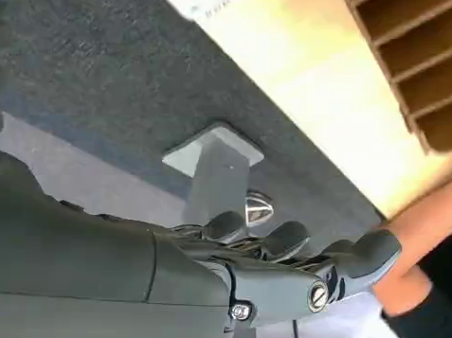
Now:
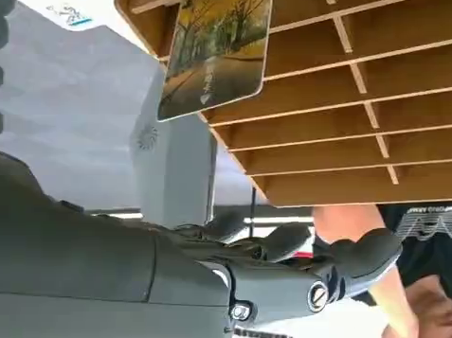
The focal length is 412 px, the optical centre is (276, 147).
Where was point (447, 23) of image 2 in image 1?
out of view
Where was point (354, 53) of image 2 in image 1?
out of view
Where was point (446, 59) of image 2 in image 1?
out of view
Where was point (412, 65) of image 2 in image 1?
out of view
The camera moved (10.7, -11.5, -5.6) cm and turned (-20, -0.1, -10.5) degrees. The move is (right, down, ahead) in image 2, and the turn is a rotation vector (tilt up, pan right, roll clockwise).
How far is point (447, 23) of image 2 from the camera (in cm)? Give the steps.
In image 1: out of view, so can't triangulate
Estimated depth ≈ 17.0 cm
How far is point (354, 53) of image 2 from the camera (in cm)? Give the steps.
In image 1: out of view, so can't triangulate
Estimated depth ≈ 18.5 cm
